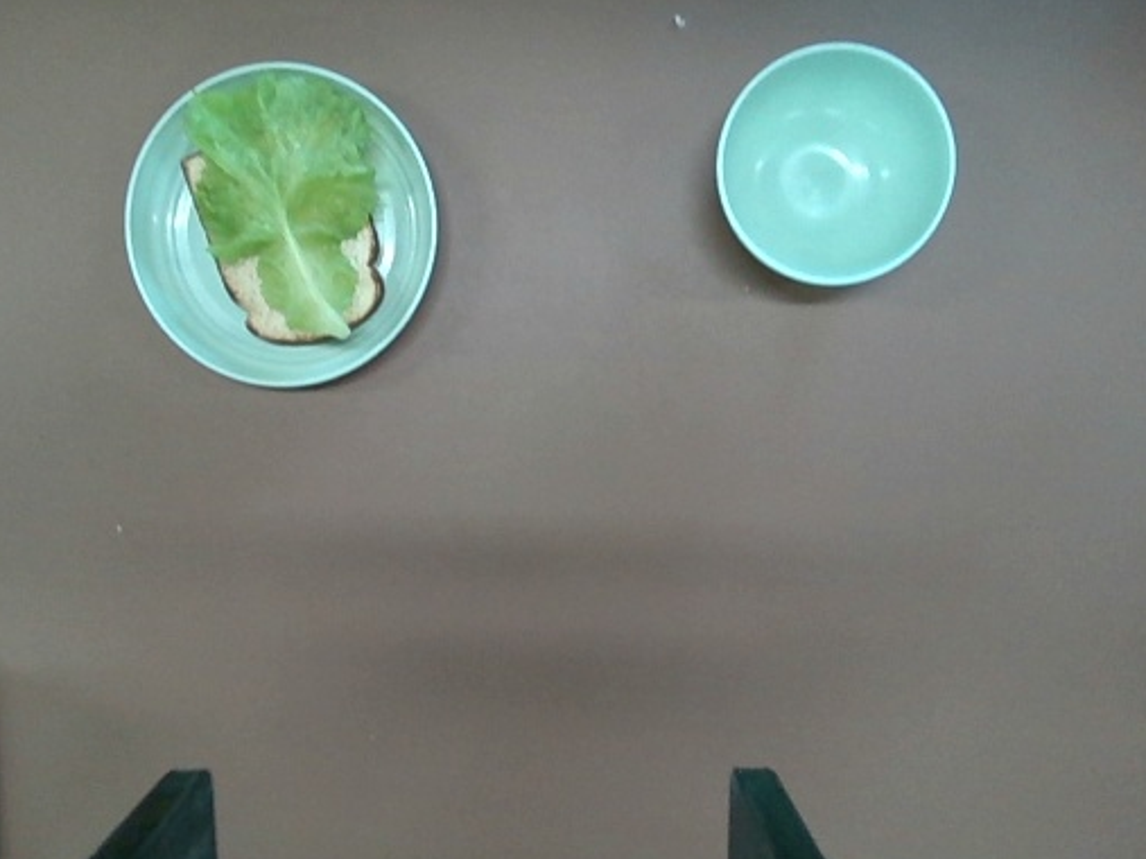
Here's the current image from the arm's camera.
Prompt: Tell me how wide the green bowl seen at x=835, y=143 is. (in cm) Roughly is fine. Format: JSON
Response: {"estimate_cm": 13}

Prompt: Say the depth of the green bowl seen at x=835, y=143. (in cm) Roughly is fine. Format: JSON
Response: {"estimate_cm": 53}

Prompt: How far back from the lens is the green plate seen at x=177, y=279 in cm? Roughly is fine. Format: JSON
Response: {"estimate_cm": 56}

